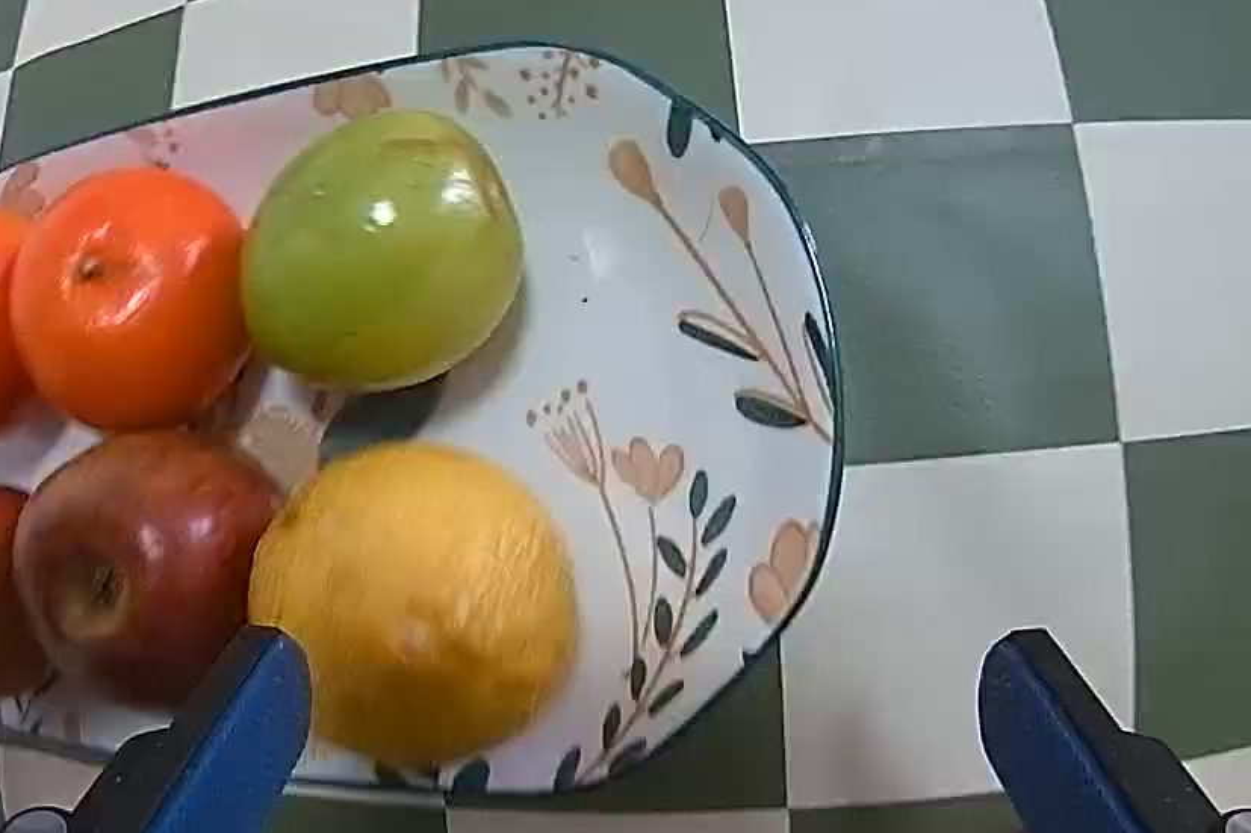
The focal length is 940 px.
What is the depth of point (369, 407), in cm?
21.1
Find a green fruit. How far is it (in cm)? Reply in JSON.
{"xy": [383, 262], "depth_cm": 16.4}
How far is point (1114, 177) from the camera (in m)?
0.196
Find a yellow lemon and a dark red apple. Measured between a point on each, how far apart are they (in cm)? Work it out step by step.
Yellow lemon: pixel (416, 575), depth ≈ 14.2 cm
Dark red apple: pixel (138, 541), depth ≈ 15.7 cm
Gap across the image ≈ 6.0 cm
Depth gap = 15.7 - 14.2 = 1.5 cm
Straight-line distance = sqrt(gap across the image^2 + depth gap^2) = sqrt(6.0^2 + 1.5^2) = 6.2 cm
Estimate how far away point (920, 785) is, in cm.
18.7
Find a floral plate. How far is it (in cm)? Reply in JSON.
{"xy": [660, 384], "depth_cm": 19.8}
